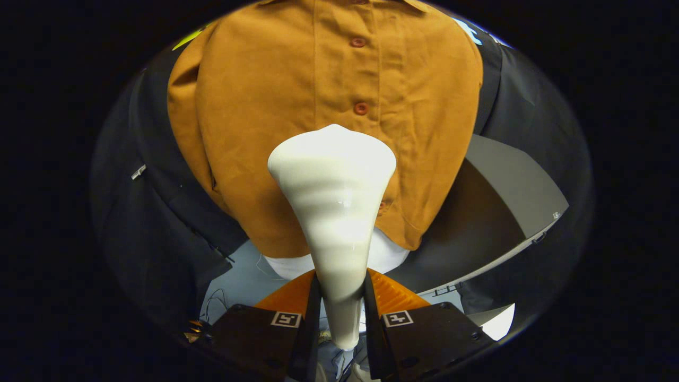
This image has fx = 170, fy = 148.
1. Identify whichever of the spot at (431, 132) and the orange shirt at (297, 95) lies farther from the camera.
The spot at (431, 132).
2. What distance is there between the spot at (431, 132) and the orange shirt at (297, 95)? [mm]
162 millimeters.
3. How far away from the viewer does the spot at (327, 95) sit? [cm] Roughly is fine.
15 centimeters.
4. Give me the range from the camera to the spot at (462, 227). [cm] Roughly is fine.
23 centimeters.
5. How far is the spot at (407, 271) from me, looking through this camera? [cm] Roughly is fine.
42 centimeters.
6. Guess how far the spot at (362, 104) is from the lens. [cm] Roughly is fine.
16 centimeters.
